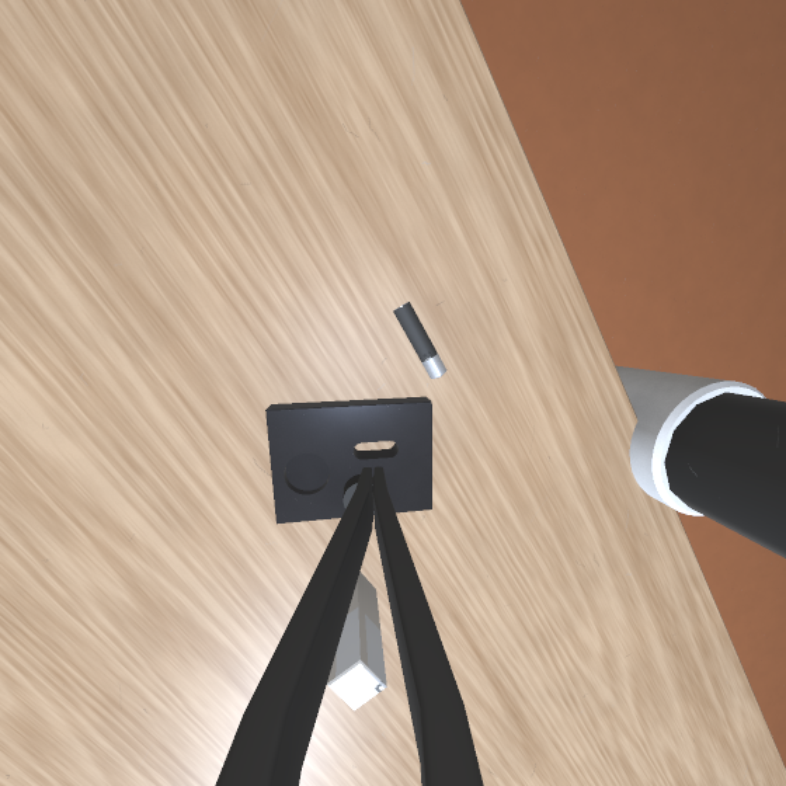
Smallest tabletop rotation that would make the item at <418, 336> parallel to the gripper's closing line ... 62 deg
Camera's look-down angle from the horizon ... 77 deg
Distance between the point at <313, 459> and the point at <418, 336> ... 4 in
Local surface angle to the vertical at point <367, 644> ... 0 deg
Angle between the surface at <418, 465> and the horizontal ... 0 deg
